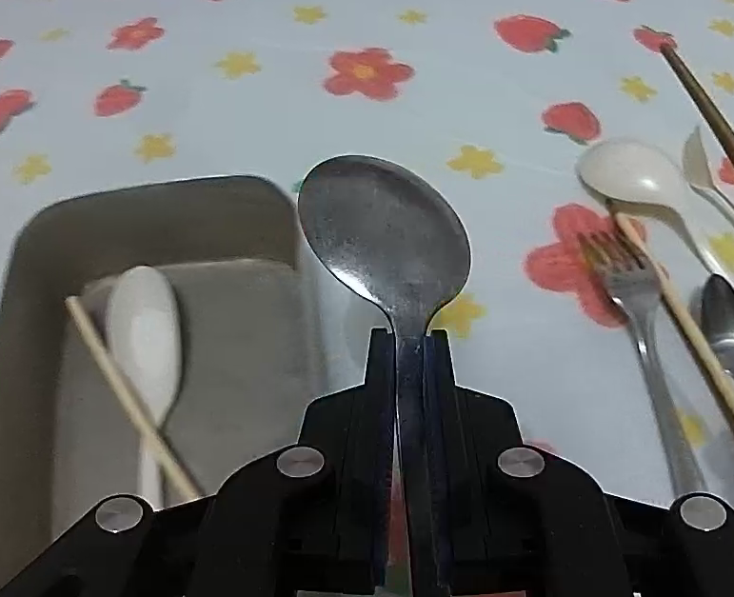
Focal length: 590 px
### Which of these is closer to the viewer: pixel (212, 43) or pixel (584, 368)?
Pixel (584, 368).

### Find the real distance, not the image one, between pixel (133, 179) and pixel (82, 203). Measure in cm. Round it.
8 cm.

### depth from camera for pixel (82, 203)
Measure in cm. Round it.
22 cm.

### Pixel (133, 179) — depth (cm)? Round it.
30 cm.

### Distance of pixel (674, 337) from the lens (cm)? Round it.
24 cm.

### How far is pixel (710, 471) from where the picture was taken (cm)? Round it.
21 cm.

